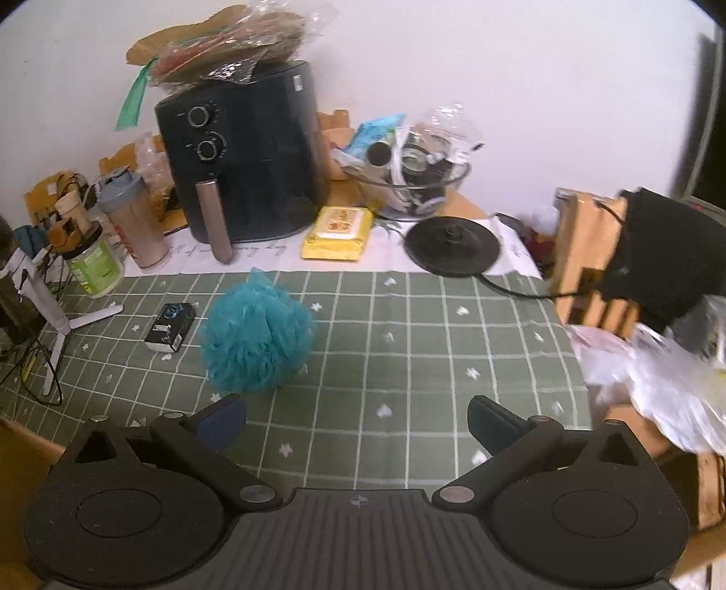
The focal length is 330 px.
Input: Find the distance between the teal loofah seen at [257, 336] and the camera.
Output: I'd estimate 31.5 cm.
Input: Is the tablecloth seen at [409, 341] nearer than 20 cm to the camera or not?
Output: no
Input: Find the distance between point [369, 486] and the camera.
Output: Roughly 29.5 cm from the viewpoint.
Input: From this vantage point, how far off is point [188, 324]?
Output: The depth is 44.6 cm.
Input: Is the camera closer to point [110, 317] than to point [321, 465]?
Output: no
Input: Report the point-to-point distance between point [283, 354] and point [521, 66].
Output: Just about 77.6 cm.
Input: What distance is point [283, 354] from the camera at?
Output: 33.4 cm from the camera.
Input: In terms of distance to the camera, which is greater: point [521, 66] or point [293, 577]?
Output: I think point [521, 66].
